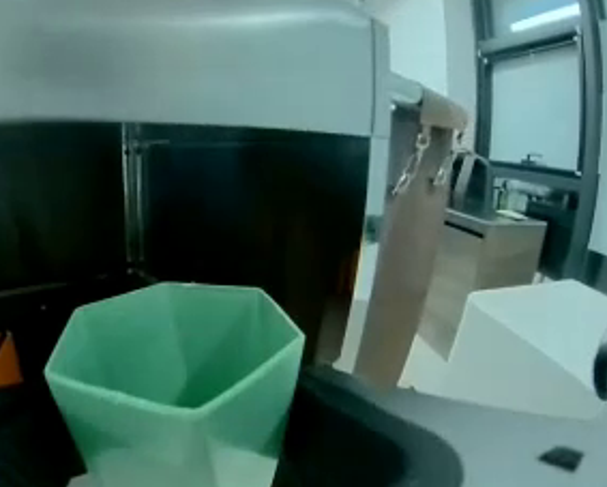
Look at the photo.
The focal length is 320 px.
1. Which lies at the greater depth: the green cup @ x=174, y=417 or point x=333, y=176?
Point x=333, y=176.
2. is point x=138, y=301 behind point x=354, y=299 depth-wise
No.
3. For this image, determine the depth of point x=404, y=3.
Around 2.703 meters.
4. Estimate how far from the lens point x=172, y=470 is.
Around 0.060 meters.
